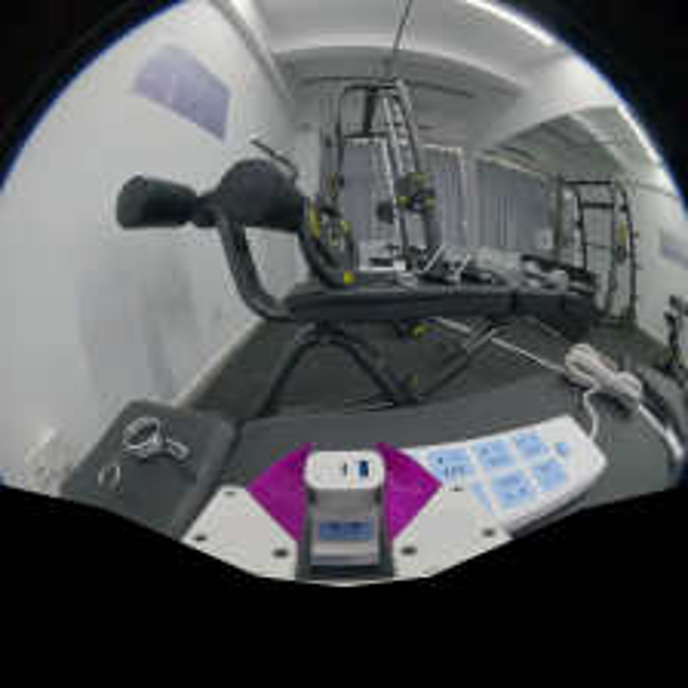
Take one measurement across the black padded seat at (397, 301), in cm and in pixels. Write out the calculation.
Real span ~ 8.5 cm
Edges: (397, 284), (397, 317)
Span in pixels = 317 - 284 = 33 px
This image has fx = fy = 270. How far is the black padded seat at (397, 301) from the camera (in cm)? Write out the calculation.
Depth = focal length * real span / span in pixels = 270 * 8.5 / 33 = 69.5 cm
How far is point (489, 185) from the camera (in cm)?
356.8
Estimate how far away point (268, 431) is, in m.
0.287
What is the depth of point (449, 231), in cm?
395.9
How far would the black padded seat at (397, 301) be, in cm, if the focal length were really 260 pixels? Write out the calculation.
Depth = focal length * real span / span in pixels = 260 * 8.5 / 33 = 67.0 cm
